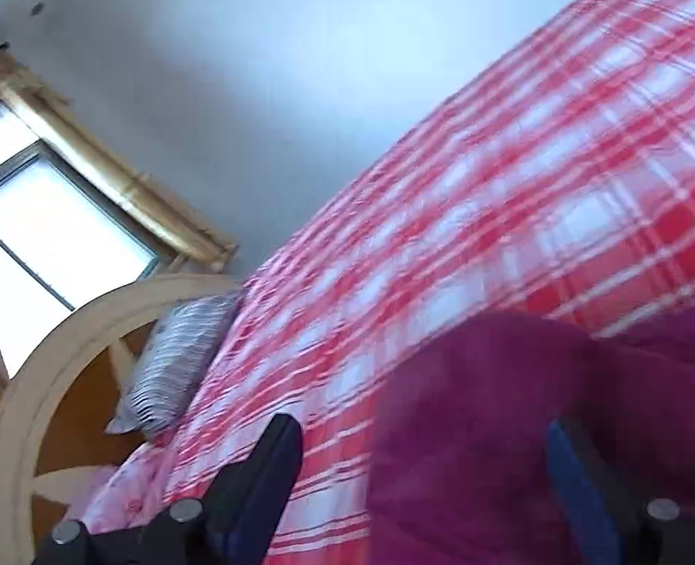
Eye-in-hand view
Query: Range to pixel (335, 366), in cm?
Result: Close to 57.8 centimeters.
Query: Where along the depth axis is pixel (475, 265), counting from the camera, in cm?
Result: 44.3 centimeters.
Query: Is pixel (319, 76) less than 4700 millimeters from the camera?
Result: Yes.
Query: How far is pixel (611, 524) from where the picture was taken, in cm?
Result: I'd say 6.0 centimeters.
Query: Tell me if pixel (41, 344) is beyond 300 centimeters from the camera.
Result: No.
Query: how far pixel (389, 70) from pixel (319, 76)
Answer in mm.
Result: Estimated: 360 millimeters.
